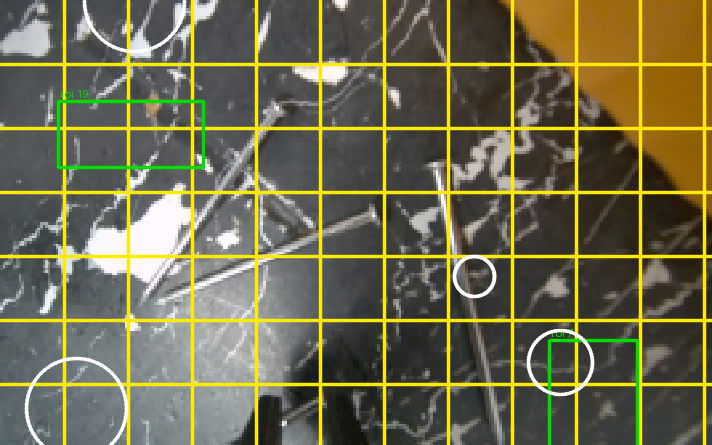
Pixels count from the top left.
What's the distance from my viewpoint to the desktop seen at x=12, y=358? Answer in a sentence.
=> Along the camera's viewing axis, the desktop seen at x=12, y=358 is 109 mm out.
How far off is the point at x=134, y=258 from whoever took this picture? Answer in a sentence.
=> The range from the camera to the point at x=134, y=258 is 104 mm.
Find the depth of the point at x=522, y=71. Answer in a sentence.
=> The depth of the point at x=522, y=71 is 96 mm.
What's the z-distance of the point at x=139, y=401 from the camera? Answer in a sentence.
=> The camera is separated from the point at x=139, y=401 by 108 mm.
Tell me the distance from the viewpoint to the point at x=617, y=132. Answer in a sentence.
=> The point at x=617, y=132 sits 96 mm from the camera.
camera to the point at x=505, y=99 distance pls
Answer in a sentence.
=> The point at x=505, y=99 appears at a camera distance of 97 mm.
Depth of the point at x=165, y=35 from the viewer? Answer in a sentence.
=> The camera sees the point at x=165, y=35 at a depth of 98 mm.
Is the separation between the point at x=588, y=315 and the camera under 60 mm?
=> No
